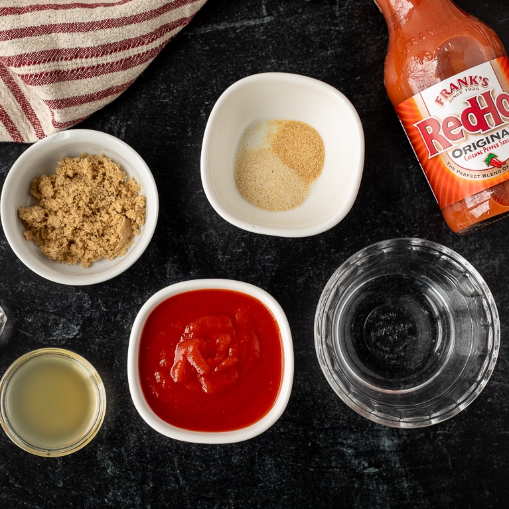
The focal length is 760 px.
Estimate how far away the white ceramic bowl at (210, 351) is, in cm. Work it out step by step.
Endpoints: (127, 362), (293, 362)
Physical size ≈ 9.0 cm
Size in the image = 293 − 127 = 166 px
Distance from the camera = focal length × physical size ÷ size in the image = 760 × 9.0 ÷ 166 = 41.2 cm
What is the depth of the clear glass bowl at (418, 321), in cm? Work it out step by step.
Endpoints: (407, 237), (407, 427)
Physical size ≈ 11.1 cm
Size in the image = 427 − 237 = 190 px
Distance from the camera = focal length × physical size ÷ size in the image = 760 × 11.1 ÷ 190 = 44.4 cm
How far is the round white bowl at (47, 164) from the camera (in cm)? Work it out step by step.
Endpoints: (0, 206), (158, 206)
Physical size ≈ 9.0 cm
Size in the image = 158 − 0 = 158 px
Distance from the camera = focal length × physical size ÷ size in the image = 760 × 9.0 ÷ 158 = 43.3 cm
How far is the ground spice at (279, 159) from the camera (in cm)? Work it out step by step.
Endpoints: (277, 119), (277, 211)
Physical size ≈ 5.4 cm
Size in the image = 211 − 119 = 92 px
Distance from the camera = focal length × physical size ÷ size in the image = 760 × 5.4 ÷ 92 = 44.6 cm
